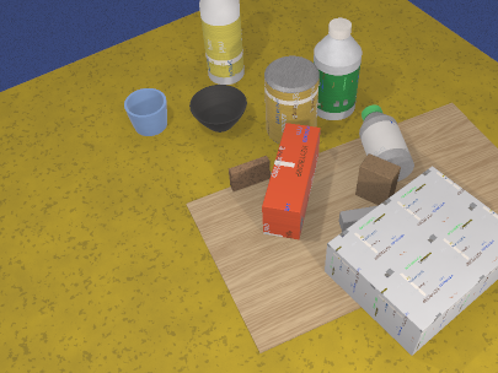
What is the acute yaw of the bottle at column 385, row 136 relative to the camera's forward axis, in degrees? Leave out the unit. 5
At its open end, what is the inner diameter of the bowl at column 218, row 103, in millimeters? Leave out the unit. 80
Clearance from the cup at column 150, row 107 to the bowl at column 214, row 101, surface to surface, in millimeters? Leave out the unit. 34
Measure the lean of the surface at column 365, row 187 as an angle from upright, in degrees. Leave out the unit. 0
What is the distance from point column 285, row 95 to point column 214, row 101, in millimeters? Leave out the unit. 157
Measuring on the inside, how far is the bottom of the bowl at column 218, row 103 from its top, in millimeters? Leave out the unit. 37
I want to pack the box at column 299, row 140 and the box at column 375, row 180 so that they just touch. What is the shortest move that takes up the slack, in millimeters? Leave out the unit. 60
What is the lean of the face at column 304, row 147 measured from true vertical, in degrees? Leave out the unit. 90
